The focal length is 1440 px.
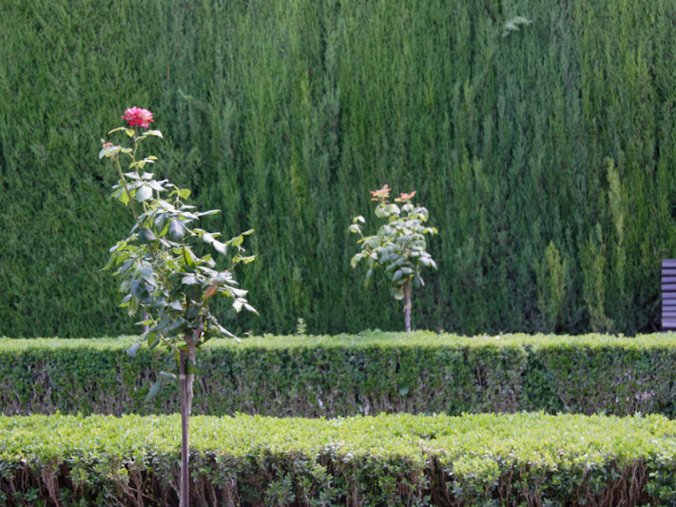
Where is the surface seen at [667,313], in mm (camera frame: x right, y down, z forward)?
(3280, 595, 14247)

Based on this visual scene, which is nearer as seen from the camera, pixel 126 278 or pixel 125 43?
pixel 126 278

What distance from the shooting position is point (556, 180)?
15.5 meters

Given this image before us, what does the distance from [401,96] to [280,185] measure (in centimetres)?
176

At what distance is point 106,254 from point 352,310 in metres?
3.13

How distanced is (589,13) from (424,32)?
1.90 meters

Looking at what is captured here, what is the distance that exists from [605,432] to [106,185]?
11588mm

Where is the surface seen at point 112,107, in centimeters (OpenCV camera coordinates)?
(-270, -176, 1722)

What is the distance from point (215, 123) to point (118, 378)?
6277 millimetres

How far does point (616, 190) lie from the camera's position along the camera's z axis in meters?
15.0

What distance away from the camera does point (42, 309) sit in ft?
56.5

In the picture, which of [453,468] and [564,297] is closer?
[453,468]

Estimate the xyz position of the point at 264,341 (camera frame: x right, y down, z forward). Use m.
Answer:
(-0.58, 0.70, 11.42)

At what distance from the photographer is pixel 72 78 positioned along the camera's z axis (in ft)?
56.5

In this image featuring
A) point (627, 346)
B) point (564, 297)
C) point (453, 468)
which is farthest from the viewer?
point (564, 297)

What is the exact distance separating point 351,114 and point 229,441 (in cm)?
1047

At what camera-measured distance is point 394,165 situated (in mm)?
16262

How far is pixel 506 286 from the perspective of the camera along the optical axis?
15498mm

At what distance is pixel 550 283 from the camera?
15136 millimetres

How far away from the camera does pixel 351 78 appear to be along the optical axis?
1656 cm

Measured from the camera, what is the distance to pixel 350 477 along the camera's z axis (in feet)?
19.9

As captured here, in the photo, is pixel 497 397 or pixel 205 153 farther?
pixel 205 153

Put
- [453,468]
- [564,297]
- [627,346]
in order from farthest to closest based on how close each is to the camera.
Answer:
1. [564,297]
2. [627,346]
3. [453,468]
